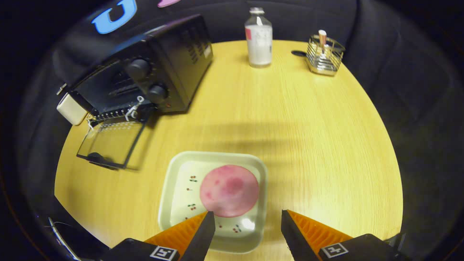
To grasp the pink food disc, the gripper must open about 8.2 cm.
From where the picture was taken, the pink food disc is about 20.4 cm away.
